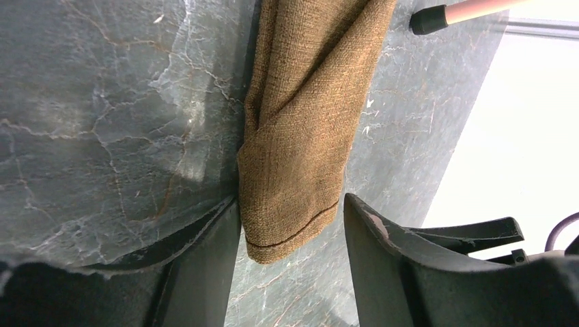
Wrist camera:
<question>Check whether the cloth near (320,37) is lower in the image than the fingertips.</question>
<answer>no</answer>
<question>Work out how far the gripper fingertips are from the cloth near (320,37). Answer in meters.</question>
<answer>0.078</answer>
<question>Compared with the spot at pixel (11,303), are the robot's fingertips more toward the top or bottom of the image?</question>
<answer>top</answer>
